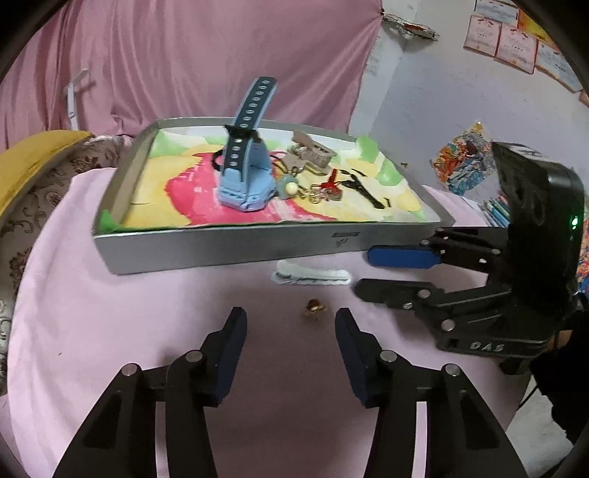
Q1. Any idea how far the point at (x=461, y=295) is from the point at (x=252, y=119)? (Unit: meters)
A1. 0.173m

Q2. Locate the counter and estimate the distance from the camera (meters).
A2. (x=110, y=331), 0.095m

Q3. Is the point at (x=350, y=393) farther from the camera than the hair clip at (x=311, y=277)?
A3. no

Q4. How far from the camera would you say the tray at (x=228, y=246) is? (Unit: meters)
A4. 0.131m

